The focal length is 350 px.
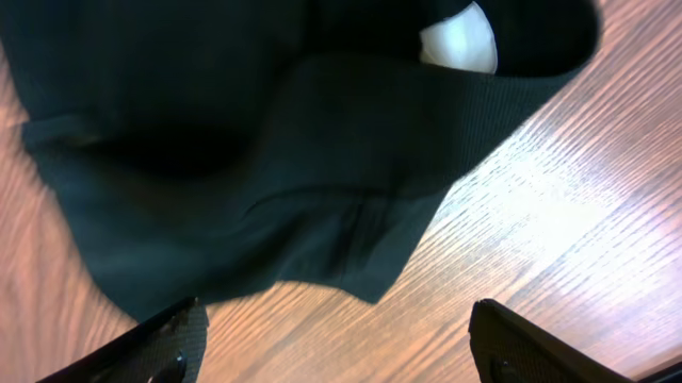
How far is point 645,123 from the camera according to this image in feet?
0.634

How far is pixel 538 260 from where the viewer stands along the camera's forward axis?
0.243 meters

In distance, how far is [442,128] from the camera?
18.1 centimetres

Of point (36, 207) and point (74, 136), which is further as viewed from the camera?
point (36, 207)

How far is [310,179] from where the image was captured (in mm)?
204

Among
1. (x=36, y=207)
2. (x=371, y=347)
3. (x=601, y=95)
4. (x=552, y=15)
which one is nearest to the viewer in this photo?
(x=552, y=15)

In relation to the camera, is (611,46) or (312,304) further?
(312,304)

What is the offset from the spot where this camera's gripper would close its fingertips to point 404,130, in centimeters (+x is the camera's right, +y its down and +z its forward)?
(3.5, -6.6, 8.9)

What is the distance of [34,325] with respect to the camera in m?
0.270

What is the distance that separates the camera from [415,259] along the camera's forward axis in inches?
9.48

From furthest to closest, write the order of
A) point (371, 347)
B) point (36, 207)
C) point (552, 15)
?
point (371, 347) > point (36, 207) > point (552, 15)

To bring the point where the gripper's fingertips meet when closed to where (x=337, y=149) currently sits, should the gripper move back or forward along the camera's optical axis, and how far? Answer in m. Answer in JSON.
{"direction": "forward", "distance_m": 0.098}

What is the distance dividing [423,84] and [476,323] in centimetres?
11.9

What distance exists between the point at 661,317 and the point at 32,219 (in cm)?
46.6

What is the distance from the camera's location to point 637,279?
0.833ft

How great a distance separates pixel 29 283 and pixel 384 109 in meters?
0.279

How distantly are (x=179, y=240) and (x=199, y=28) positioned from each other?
0.131 metres

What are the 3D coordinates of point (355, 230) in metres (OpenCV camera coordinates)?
(0.011, 0.025, 0.216)

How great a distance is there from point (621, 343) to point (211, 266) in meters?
0.341

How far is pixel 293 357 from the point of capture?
29.5cm

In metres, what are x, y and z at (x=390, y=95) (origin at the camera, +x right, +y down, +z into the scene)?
(0.027, -0.048, 0.177)

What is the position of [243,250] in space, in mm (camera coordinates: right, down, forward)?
(-63, 40, 229)

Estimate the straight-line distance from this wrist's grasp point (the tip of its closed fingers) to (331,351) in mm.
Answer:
221

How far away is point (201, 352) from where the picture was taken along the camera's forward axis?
0.093 m

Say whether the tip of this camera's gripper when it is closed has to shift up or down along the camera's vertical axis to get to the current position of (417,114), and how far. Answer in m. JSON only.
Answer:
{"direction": "up", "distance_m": 0.074}

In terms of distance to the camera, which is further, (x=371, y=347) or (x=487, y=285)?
(x=371, y=347)

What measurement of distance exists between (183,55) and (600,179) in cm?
24.9
